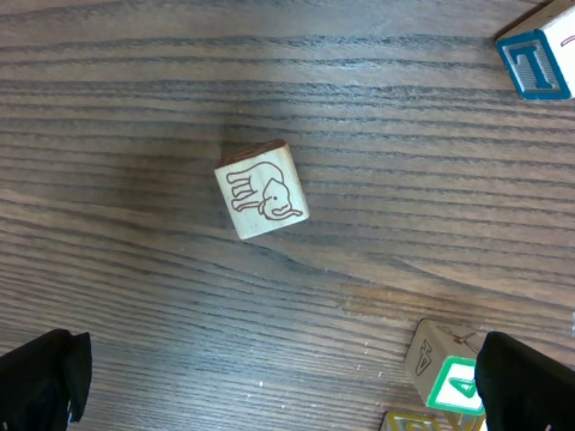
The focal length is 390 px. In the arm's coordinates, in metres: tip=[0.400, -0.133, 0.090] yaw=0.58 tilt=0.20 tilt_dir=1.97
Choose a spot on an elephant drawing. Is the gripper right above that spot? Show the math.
Elephant drawing: pixel (268, 199)
Going straight down, the gripper lands at: (259, 236)
Error right in the picture ≈ 0.003 m
Error up in the picture ≈ 0.024 m
Picture right, in the arm's axes = (cos(yaw), sin(yaw)) = (cos(0.58), sin(0.58)) = (0.836, 0.548)
Picture up, in the arm's axes = (-sin(yaw), cos(yaw)) = (-0.548, 0.836)
Move = error right · picture right + error up · picture up = 0.003 · (0.836, 0.548) + 0.024 · (-0.548, 0.836) = (-0.011, 0.022) m
Target = tip + move = (0.400, -0.133) + (-0.011, 0.022) = (0.389, -0.111) m
Distance to move = √((-0.011)² + 0.022²) = 0.025 m
Lined up (within 0.02 m)? 0.025 ≥ 0.02, so no
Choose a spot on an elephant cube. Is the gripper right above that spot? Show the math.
Elephant cube: pixel (258, 178)
Going straight down, the gripper lands at: (259, 236)
Error right in the picture ≈ -0.001 m
Error up in the picture ≈ 0.033 m
Picture right, in the arm's axes = (cos(yaw), sin(yaw)) = (cos(0.58), sin(0.58)) = (0.836, 0.548)
Picture up, in the arm's axes = (-sin(yaw), cos(yaw)) = (-0.548, 0.836)
Move = error right · picture right + error up · picture up = -0.001 · (0.836, 0.548) + 0.033 · (-0.548, 0.836) = (-0.019, 0.027) m
Target = tip + move = (0.400, -0.133) + (-0.019, 0.027) = (0.381, -0.106) m
Distance to move = √((-0.019)² + 0.027²) = 0.033 m
Lined up (within 0.02 m)? 0.033 ≥ 0.02, so no
